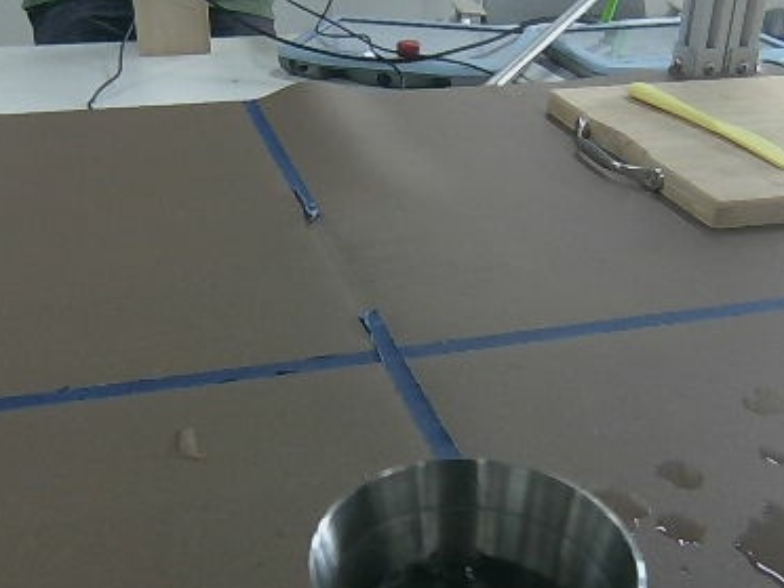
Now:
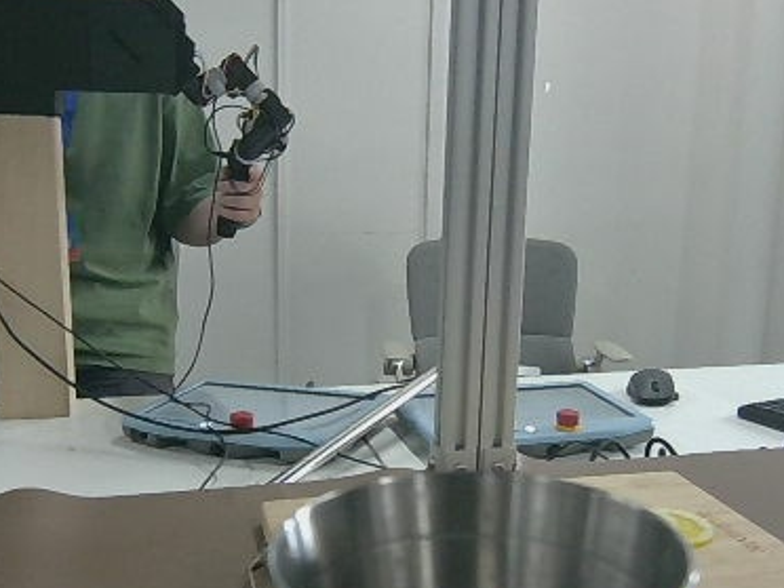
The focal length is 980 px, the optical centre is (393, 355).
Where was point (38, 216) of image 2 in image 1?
out of view
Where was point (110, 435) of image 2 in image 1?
[264, 68]
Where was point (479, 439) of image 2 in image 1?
[728, 39]
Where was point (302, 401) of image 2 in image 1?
[449, 35]
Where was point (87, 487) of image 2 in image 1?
hidden
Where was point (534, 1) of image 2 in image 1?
out of view
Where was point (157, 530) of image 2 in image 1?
[455, 115]
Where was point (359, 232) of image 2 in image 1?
out of view
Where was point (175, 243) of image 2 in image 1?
out of view
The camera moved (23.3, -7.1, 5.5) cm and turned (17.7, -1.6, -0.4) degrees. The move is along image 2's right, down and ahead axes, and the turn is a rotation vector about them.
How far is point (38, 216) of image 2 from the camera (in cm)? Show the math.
In image 1: out of view, so can't triangulate
Estimated depth ≈ 125.8 cm
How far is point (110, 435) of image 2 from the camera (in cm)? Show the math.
In image 1: (264, 68)
Lens distortion: small
Without the rotation = (264, 68) rotated by (-17.7, 1.6, 0.4) degrees = (297, 378)
Disparity in x = 297 - 110 = 187 px
Pixels from centre = 297 - 393 = -96 px
Depth = (focal length × move right - pixels from centre × move ahead) / disparity = (980 × 23.3 - (-96) × 5.5) / 187 = (22834 - (-528)) / 187 = 23362 / 187 = 124.9 cm
